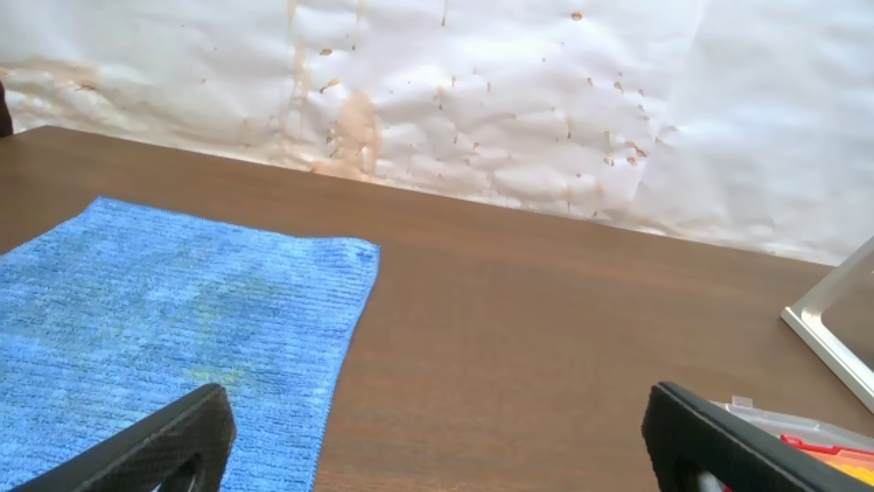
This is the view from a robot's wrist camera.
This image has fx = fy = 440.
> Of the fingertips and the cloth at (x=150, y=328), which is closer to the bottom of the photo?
The fingertips
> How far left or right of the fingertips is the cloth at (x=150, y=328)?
Left 8.4 inches
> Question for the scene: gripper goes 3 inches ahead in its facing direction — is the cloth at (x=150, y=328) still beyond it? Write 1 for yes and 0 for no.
1
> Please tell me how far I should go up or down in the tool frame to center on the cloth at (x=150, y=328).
Down 4.8 inches
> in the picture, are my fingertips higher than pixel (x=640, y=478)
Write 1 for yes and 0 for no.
1
